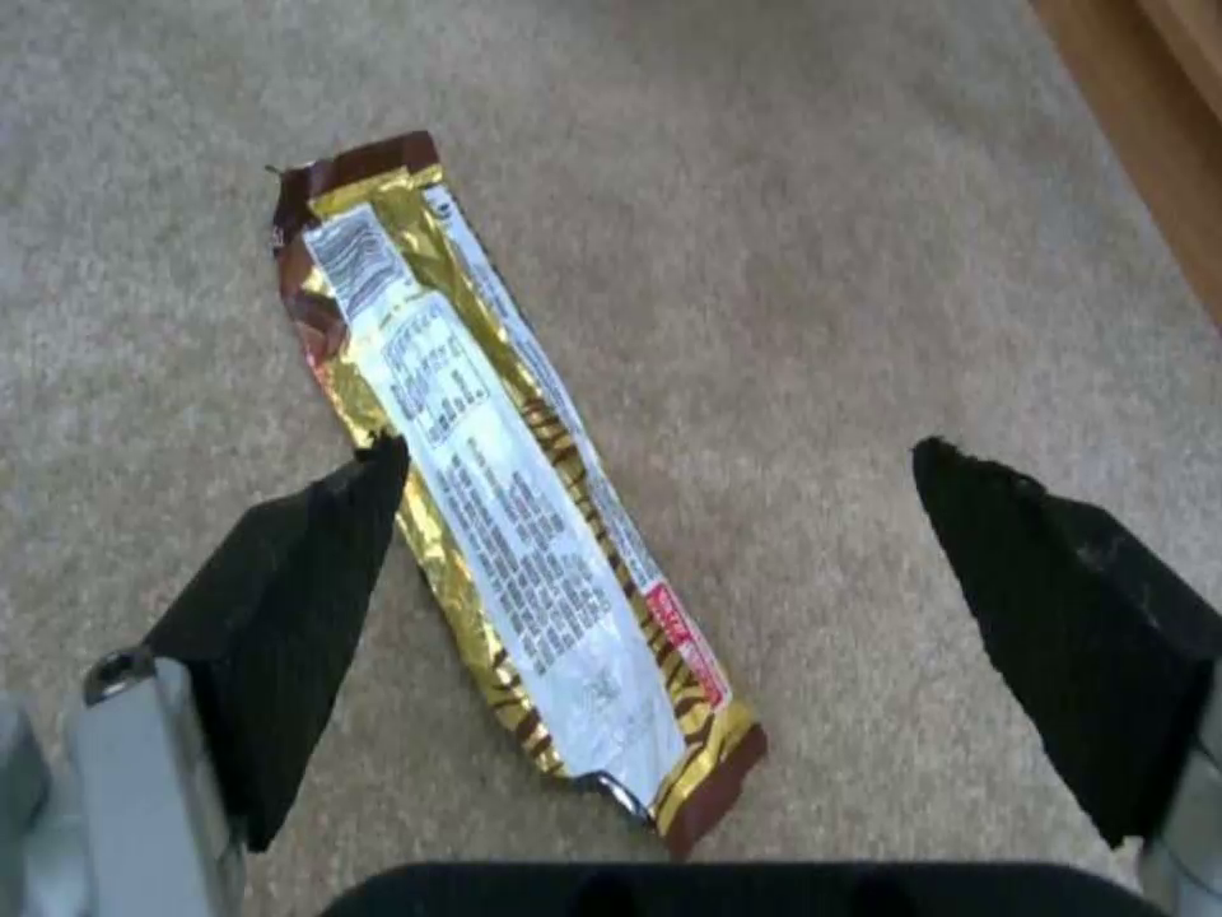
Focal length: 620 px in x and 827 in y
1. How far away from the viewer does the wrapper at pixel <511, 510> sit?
About 18.7 centimetres.
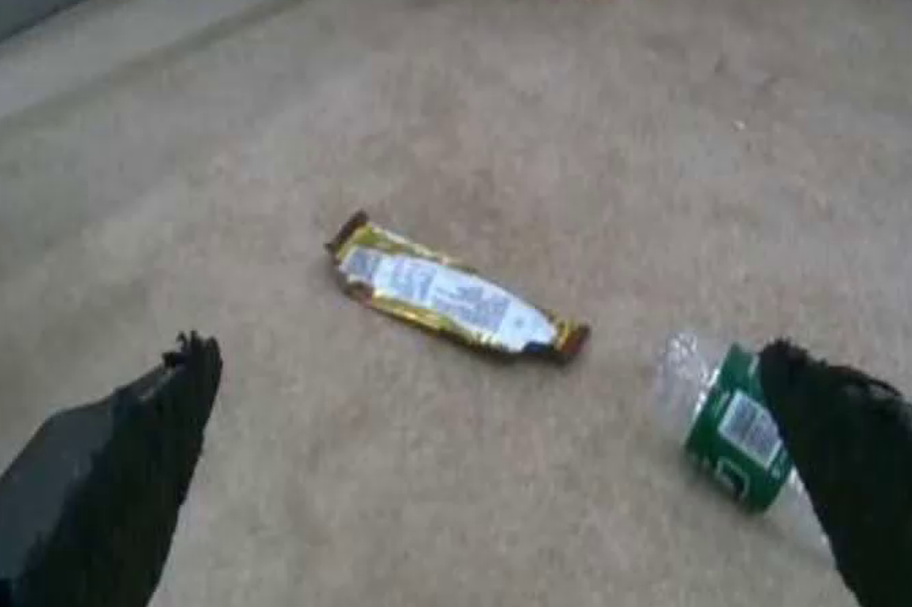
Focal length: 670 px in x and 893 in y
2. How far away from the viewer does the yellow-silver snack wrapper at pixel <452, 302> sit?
About 49.1 centimetres.
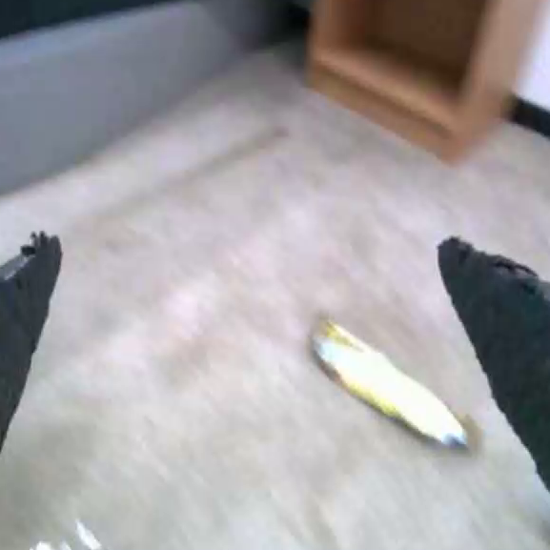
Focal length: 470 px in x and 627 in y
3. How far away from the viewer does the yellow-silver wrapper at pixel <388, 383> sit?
About 57.6 centimetres.
